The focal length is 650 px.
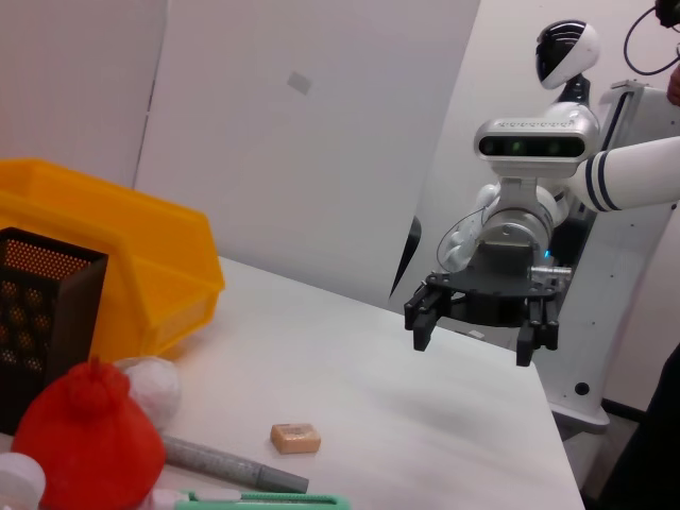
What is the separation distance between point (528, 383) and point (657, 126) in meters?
1.380

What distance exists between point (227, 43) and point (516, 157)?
52.8 cm

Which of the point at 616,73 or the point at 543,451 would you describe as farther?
the point at 616,73

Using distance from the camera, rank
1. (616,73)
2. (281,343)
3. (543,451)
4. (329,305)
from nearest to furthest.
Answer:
(543,451) → (281,343) → (329,305) → (616,73)

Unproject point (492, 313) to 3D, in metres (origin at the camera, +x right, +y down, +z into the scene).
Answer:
(0.118, 0.042, 0.479)

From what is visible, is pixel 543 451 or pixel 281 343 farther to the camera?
pixel 281 343

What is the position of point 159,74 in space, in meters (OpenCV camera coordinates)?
(-0.242, -0.256, 0.912)

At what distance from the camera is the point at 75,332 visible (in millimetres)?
428

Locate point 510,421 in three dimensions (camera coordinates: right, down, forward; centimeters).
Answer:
(17.5, 16.1, 64.1)

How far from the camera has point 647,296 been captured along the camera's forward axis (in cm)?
246.1

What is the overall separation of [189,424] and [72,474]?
154 millimetres

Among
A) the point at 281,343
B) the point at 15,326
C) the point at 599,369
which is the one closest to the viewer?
the point at 15,326

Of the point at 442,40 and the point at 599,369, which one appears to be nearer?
the point at 442,40

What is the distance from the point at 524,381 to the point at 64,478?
1.840 feet

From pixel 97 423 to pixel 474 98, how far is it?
2323 millimetres

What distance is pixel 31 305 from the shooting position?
38.7 cm

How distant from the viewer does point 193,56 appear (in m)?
0.900

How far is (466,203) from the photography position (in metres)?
2.521

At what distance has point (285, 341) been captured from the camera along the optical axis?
68.1 centimetres

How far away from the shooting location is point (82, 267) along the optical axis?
451 millimetres

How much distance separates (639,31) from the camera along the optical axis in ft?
7.767

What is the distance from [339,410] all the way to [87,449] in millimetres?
267

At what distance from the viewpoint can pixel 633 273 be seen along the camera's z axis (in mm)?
1885
